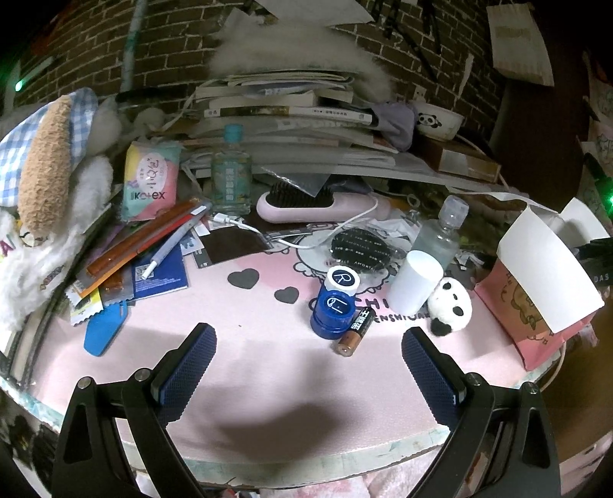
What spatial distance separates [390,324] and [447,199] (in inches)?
5.24

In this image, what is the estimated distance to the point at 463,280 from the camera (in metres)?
0.274

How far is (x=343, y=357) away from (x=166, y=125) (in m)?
0.415

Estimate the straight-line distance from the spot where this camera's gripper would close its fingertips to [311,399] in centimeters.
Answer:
5.9

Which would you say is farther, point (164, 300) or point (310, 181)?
point (310, 181)

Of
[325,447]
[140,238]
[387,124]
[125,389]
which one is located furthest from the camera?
[387,124]

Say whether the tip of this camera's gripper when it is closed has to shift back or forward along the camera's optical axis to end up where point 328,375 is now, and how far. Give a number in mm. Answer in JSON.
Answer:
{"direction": "forward", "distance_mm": 25}

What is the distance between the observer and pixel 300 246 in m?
0.258

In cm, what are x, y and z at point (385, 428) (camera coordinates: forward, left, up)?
(12.7, -5.5, -11.6)

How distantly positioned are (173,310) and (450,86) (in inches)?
34.22

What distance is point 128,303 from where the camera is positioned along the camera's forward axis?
15.8 cm

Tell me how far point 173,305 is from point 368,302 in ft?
0.575

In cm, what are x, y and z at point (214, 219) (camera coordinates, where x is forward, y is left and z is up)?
(26.4, 11.0, 5.0)

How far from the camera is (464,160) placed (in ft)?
1.037

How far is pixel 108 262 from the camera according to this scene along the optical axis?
16.2 cm

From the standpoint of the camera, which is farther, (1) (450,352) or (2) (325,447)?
(1) (450,352)

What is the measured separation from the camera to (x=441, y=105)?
52.4 cm

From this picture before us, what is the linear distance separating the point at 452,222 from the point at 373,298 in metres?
0.111

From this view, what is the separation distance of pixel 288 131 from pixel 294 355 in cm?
27.4

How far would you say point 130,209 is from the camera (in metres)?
0.204

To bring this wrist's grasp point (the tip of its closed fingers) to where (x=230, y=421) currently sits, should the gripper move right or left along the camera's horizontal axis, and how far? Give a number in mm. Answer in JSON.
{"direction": "left", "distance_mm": 47}

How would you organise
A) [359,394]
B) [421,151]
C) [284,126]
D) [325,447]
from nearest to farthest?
1. [325,447]
2. [359,394]
3. [284,126]
4. [421,151]

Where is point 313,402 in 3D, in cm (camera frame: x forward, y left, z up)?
(13.8, -0.5, -9.4)

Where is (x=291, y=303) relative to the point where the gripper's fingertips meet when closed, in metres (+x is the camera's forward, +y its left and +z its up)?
(0.070, 0.012, -0.001)

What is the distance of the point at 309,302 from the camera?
204mm

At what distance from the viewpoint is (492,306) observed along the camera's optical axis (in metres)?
0.230
